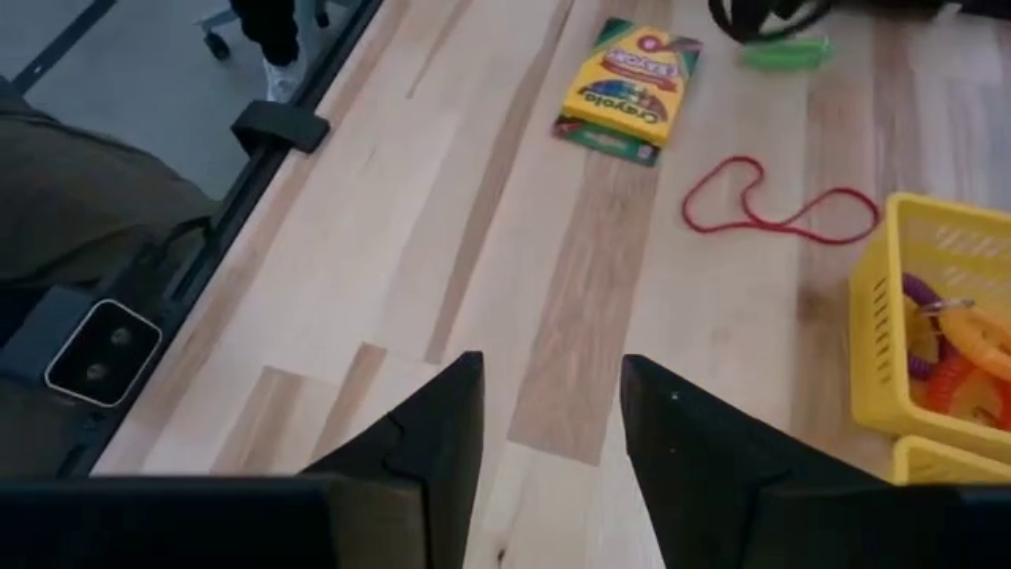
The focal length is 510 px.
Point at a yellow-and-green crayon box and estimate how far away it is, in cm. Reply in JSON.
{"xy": [626, 92], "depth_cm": 33.7}
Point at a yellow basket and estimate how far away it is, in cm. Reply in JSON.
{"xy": [942, 239], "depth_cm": 25.4}
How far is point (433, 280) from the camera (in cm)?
28.8
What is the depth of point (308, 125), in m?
0.33
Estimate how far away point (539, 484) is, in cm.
24.0
